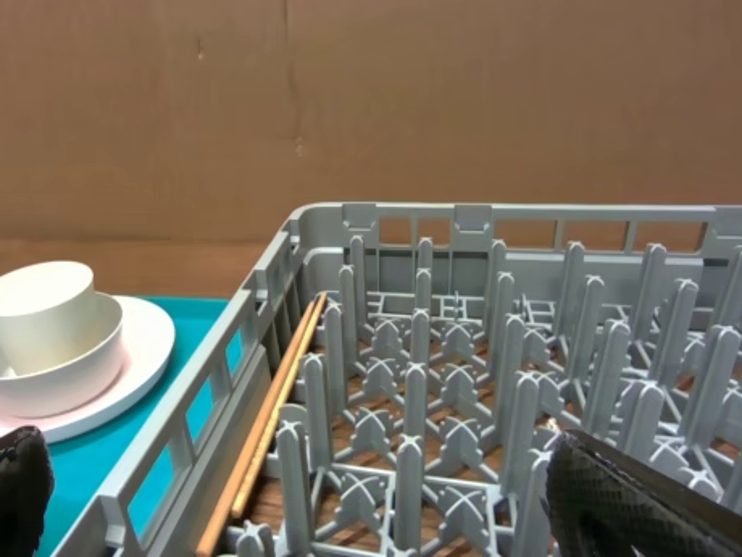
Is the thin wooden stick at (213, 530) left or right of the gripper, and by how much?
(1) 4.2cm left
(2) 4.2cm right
1
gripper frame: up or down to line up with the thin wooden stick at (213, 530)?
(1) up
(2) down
2
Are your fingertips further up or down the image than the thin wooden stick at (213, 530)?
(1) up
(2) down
1
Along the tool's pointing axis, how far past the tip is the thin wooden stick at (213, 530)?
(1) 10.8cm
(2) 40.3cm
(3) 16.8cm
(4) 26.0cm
1
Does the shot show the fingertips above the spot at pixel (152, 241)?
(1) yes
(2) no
2
